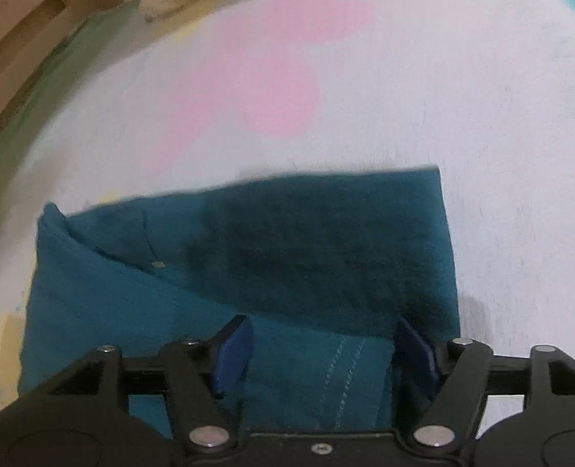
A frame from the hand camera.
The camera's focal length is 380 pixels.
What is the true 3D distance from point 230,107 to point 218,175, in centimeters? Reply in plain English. The distance separating point 230,107 and point 218,175 is roughly 6.9 centimeters.
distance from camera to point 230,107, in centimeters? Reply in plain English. The z-distance from the camera to point 230,107 is 26.7 centimeters.
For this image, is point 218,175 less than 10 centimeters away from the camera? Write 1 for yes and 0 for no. 0
